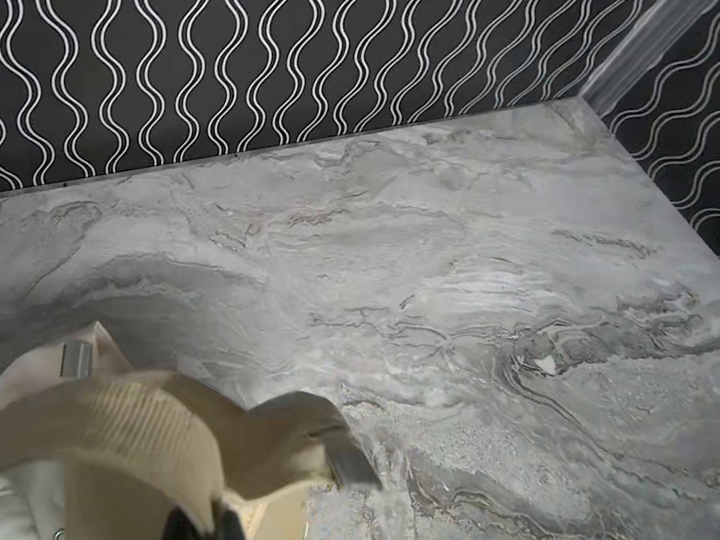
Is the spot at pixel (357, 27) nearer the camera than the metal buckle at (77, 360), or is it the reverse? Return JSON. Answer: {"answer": "metal buckle at (77, 360)"}
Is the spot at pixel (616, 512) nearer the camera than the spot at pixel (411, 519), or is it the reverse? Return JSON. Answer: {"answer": "spot at pixel (411, 519)"}
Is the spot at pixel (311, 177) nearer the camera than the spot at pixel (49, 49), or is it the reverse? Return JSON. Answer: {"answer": "spot at pixel (49, 49)"}
